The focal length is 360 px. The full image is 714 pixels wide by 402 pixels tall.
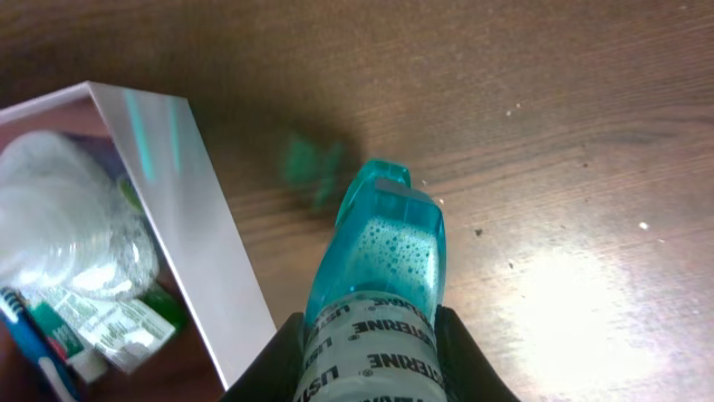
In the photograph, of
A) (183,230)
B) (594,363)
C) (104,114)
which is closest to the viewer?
(104,114)

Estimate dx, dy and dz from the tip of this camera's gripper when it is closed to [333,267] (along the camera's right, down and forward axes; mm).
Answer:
(-6, -15, 12)

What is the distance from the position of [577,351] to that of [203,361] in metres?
0.294

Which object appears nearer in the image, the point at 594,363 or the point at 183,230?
the point at 183,230

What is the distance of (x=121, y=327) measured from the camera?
0.239 meters

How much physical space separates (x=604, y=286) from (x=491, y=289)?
8.6 cm

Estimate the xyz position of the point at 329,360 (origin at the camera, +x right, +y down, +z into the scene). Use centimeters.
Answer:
(-0.5, 3.2, 7.2)

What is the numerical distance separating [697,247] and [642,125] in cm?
10.4

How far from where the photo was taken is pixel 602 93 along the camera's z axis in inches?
9.57

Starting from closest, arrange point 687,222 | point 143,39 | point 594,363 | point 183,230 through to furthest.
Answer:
point 183,230 < point 143,39 < point 687,222 < point 594,363

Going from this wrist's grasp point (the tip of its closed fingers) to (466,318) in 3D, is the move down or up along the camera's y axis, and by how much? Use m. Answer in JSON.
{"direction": "down", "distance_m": 0.056}

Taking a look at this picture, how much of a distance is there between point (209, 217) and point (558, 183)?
23.7 centimetres

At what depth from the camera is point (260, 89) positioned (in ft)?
0.793

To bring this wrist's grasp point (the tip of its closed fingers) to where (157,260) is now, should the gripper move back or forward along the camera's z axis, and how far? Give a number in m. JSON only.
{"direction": "forward", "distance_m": 0.073}

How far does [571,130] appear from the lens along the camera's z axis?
0.248 meters

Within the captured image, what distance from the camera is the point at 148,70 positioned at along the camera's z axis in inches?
9.40

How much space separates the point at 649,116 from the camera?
0.246 metres

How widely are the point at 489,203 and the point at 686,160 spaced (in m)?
0.141

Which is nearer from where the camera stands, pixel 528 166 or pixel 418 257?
pixel 418 257

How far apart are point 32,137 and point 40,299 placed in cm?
16.3

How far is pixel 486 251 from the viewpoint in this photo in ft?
0.871

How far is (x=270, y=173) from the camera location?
25.3cm

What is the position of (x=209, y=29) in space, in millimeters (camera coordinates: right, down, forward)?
(-94, -111, 234)

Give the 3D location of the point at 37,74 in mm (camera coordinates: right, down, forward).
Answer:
(-211, -84, 239)

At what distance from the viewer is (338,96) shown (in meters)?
0.243

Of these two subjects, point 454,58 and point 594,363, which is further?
point 594,363

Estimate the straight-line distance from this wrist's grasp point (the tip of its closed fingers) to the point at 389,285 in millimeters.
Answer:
17
